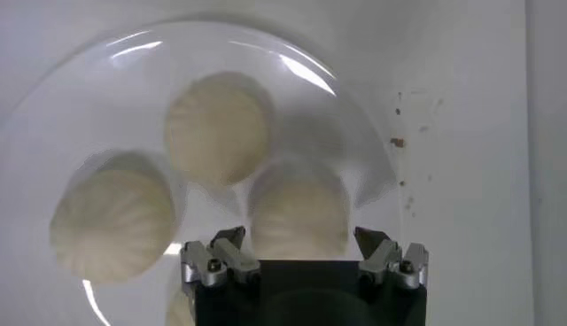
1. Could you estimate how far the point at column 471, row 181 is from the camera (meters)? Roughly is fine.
0.28 m
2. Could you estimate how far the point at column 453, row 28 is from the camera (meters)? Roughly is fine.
0.28 m
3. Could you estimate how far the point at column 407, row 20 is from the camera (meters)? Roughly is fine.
0.27 m
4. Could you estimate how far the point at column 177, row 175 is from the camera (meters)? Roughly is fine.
0.23 m
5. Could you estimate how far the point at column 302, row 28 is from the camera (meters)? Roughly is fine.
0.26 m
